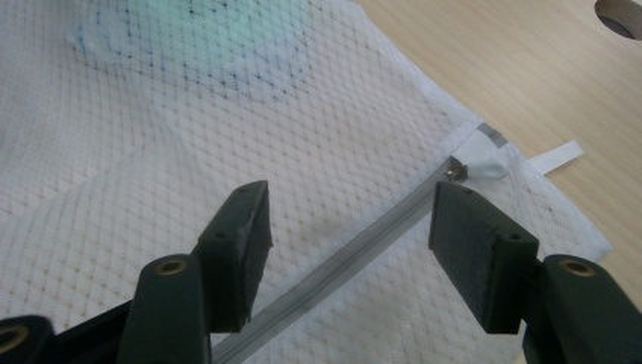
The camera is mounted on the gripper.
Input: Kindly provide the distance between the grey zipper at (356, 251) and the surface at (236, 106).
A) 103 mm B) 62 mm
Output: A)
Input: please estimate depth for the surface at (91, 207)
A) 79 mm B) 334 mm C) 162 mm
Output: C)
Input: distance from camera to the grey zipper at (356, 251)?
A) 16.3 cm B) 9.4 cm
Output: A)
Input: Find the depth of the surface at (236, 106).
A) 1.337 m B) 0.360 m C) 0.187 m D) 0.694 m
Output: C)
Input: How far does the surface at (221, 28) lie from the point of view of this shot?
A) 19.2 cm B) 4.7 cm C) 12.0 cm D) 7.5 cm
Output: A)
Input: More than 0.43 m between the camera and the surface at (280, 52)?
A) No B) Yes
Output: A)
